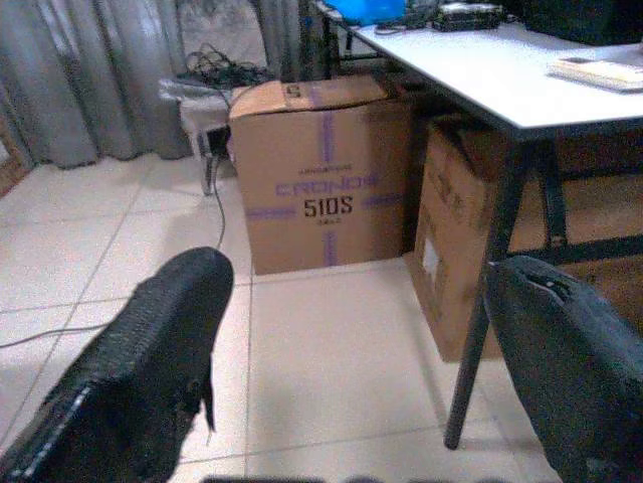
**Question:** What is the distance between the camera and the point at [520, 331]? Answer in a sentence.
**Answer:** The point at [520, 331] has a depth from the camera of 3.4 inches.

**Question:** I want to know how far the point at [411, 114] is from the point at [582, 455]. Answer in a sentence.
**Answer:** In the real scene, the point at [411, 114] and the point at [582, 455] are separated by 44.0 inches, point to point.

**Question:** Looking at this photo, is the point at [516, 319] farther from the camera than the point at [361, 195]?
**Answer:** no

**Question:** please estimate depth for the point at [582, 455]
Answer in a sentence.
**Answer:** The picture puts the point at [582, 455] at a depth of 2.7 inches.

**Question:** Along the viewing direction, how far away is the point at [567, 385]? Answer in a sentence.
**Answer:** The picture puts the point at [567, 385] at a depth of 2.8 inches.

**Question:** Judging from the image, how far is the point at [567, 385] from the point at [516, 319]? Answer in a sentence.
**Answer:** The 3D distance between the point at [567, 385] and the point at [516, 319] comes to 0.7 inches.

